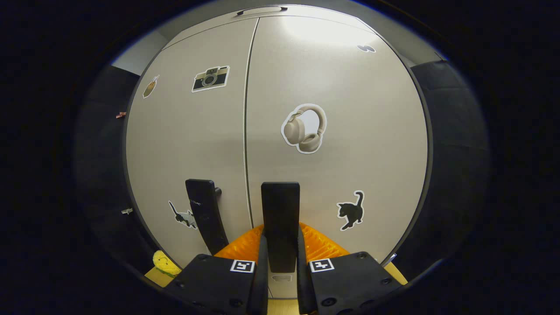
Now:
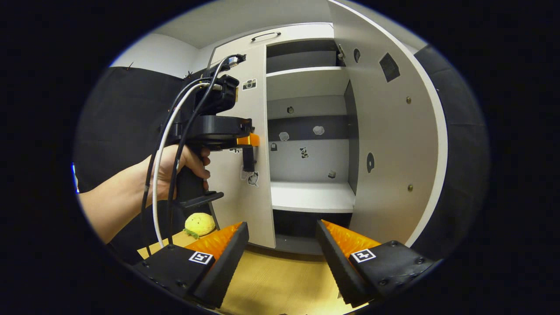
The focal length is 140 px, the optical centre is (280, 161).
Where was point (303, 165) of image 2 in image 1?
hidden
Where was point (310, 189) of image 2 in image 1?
hidden
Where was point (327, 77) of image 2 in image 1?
hidden
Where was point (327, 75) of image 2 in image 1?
hidden
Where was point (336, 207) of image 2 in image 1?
hidden
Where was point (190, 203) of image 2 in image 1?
moved
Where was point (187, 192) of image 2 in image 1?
moved
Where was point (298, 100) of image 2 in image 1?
hidden
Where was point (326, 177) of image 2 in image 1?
hidden
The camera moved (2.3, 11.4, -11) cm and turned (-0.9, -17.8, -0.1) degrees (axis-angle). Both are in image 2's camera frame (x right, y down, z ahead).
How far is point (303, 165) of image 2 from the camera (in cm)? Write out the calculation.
Match in image 1: hidden, so can't triangulate
Depth by eye ≈ 61.6 cm
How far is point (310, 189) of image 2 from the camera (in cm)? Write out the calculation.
Match in image 1: hidden, so can't triangulate
Depth by eye ≈ 51.0 cm
